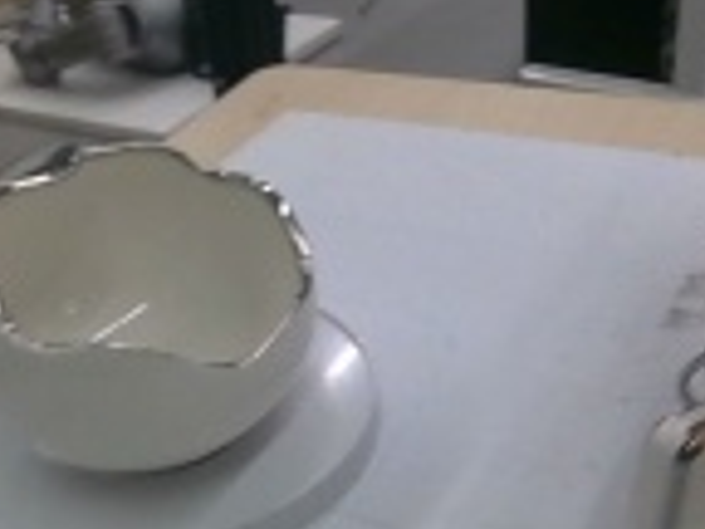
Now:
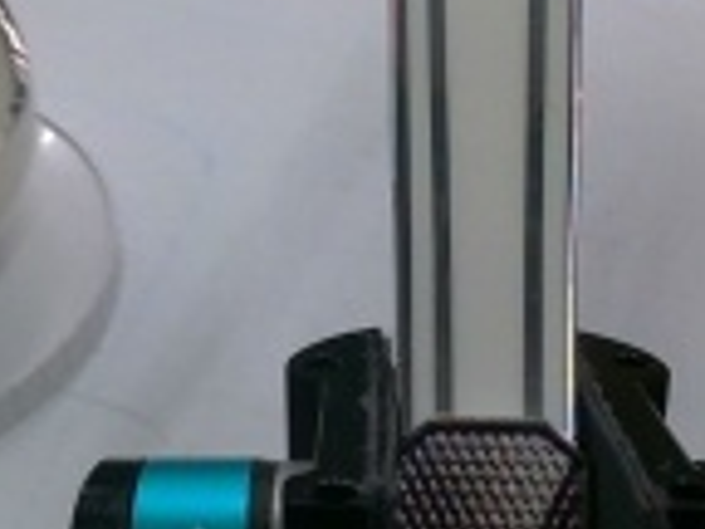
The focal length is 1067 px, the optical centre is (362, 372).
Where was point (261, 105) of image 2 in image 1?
[494, 297]
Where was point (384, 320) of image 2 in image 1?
[590, 456]
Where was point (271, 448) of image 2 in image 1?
out of view
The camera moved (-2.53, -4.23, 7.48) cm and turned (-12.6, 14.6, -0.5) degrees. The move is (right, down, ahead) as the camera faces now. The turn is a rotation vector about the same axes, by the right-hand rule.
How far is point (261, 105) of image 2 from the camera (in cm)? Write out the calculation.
Match in image 1: (494, 297)
Lens distortion: small
With the camera's turn undone = (494, 297) rotated by (12.6, -14.6, 0.5) degrees = (221, 52)
Shift in y = 52 - 105 = -53 px
Pixels from centre = 52 - 372 = -320 px
Depth = (focal length * move down - pixels from centre * move ahead) / shift = (1067 * (-4.23) - (-320) * 7.48) / (-53) = (-4513.41 - (-2393.6)) / (-53) = -2119.81 / (-53) = 40.0 cm
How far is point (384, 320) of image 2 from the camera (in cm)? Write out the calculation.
Match in image 1: (590, 456)
Lens distortion: small
With the camera's turn undone = (590, 456) rotated by (12.6, -14.6, 0.5) degrees = (315, 220)
Shift in y = 220 - 320 = -100 px
Pixels from centre = 220 - 372 = -152 px
Depth = (focal length * move down - pixels from centre * move ahead) / shift = (1067 * (-4.23) - (-152) * 7.48) / (-100) = (-4513.41 - (-1136.96)) / (-100) = -3376.45 / (-100) = 33.8 cm
